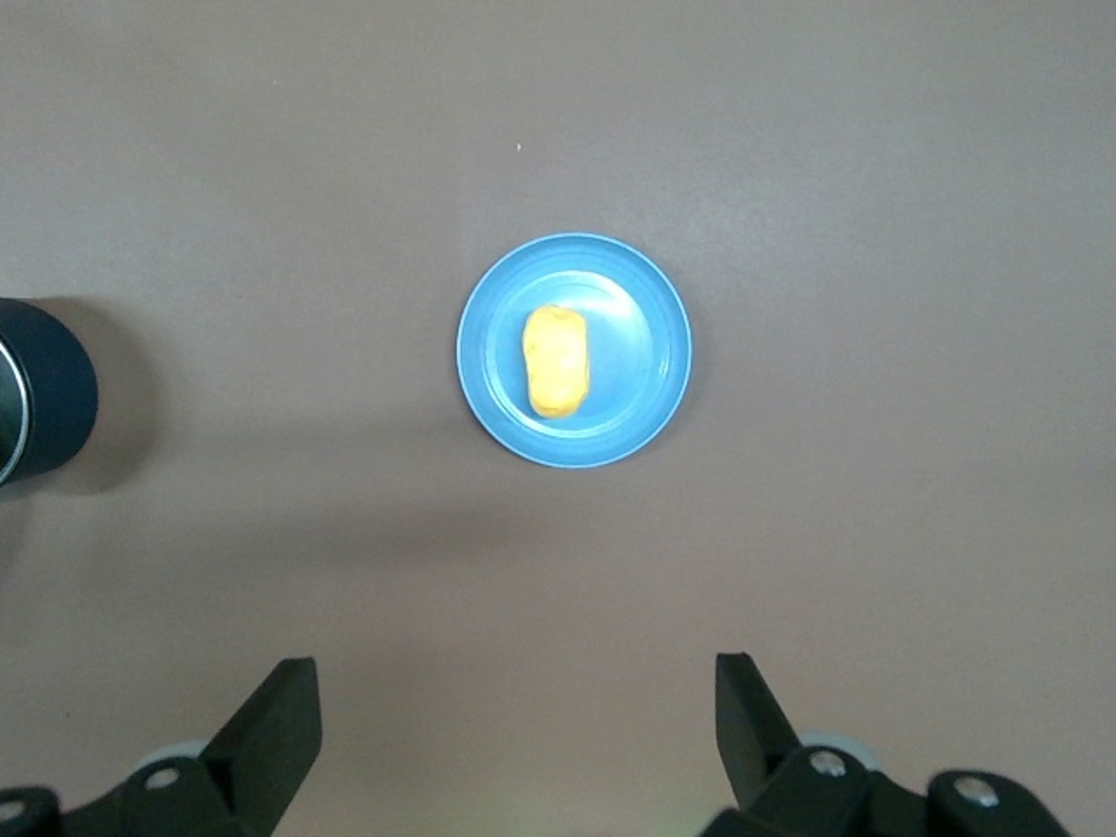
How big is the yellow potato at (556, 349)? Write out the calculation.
Actual size ~ 9.1 cm
Edge pixels: (556, 306), (556, 417)
Size in pixels = 417 - 306 = 111 px
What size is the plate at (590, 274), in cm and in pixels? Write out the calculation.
Actual size ~ 19.8 cm
Edge pixels: (574, 234), (574, 468)
Size in pixels = 468 - 234 = 234 px
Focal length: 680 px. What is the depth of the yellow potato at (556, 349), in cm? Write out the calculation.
Depth = focal length * actual size / size in pixels = 680 * 9.1 / 111 = 55.7 cm
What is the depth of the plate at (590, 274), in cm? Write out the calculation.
Depth = focal length * actual size / size in pixels = 680 * 19.8 / 234 = 57.5 cm
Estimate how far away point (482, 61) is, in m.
0.556
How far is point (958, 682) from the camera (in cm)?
63.1
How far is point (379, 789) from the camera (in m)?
0.653
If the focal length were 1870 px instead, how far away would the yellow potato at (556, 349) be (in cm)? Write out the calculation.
Depth = focal length * actual size / size in pixels = 1870 * 9.1 / 111 = 153.3 cm
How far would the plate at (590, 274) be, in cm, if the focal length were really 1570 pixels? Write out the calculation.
Depth = focal length * actual size / size in pixels = 1570 * 19.8 / 234 = 132.8 cm
